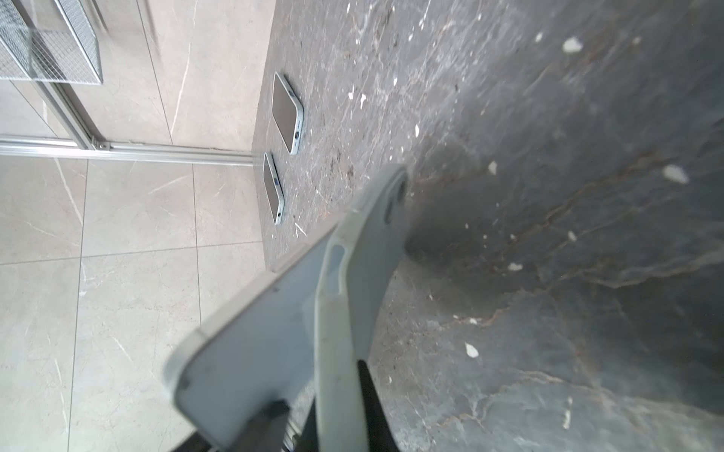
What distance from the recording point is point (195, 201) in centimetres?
79.1

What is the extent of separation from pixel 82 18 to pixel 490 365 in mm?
685

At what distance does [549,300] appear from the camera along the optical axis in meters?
0.110

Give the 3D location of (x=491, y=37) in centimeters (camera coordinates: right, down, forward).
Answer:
(7.2, -8.9, 12.6)

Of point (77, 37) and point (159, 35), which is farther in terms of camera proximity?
point (159, 35)

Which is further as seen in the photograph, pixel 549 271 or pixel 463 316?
pixel 463 316

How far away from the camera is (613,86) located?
0.295ft

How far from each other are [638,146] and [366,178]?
17.0 centimetres

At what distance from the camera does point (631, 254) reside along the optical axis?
0.088 m

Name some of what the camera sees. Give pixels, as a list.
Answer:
- phone case [347, 289]

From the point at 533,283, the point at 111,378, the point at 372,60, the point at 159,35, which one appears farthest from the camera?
the point at 111,378

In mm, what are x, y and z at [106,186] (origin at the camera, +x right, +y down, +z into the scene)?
(-667, -106, 705)

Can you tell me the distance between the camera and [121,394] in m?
0.589

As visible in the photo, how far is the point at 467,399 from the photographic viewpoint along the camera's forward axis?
5.92 inches

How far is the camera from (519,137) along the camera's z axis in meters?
0.117

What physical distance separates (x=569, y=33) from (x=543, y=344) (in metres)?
0.121

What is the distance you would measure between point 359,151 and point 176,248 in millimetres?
709

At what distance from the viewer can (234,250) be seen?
2.601 feet
